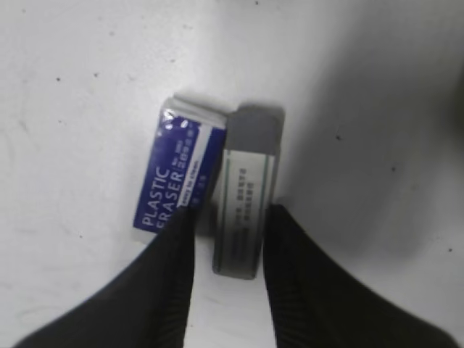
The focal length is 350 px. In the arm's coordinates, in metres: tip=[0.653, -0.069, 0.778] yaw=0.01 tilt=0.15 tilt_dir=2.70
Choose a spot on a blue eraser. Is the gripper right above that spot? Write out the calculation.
Blue eraser: at (178, 178)
Where the gripper would land: (230, 235)
Gap right in the image ≈ -0.015 m
Gap up in the image ≈ 0.023 m
Image right, in the arm's axes = (cos(yaw), sin(yaw)) = (cos(0.01), sin(0.01)) = (1.000, 0.010)
Image up, in the arm's axes = (-sin(yaw), cos(yaw)) = (-0.010, 1.000)
Move = gap right · image right + gap up · image up = -0.015 · (1.000, 0.010) + 0.023 · (-0.010, 1.000) = (-0.015, 0.023) m
Target = tip + move = (0.653, -0.069) + (-0.015, 0.023) = (0.638, -0.046) m
Length of the move = √((-0.015)² + 0.023²) = 0.027 m
Lined up (within 0.02 m)? 0.027 ≥ 0.02, so no
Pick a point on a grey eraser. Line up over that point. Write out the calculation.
Grey eraser: at (245, 200)
Where the gripper would land: (230, 235)
Gap right in the image ≈ 0.006 m
Gap up in the image ≈ 0.019 m
Image right, in the arm's axes = (cos(yaw), sin(yaw)) = (cos(0.01), sin(0.01)) = (1.000, 0.010)
Image up, in the arm's axes = (-sin(yaw), cos(yaw)) = (-0.010, 1.000)
Move = gap right · image right + gap up · image up = 0.006 · (1.000, 0.010) + 0.019 · (-0.010, 1.000) = (0.006, 0.019) m
Target = tip + move = (0.653, -0.069) + (0.006, 0.019) = (0.659, -0.050) m
Length of the move = √(0.006² + 0.019²) = 0.01992 m
Lined up before moving (within 0.02 m)? 0.01992 < 0.02, so yes
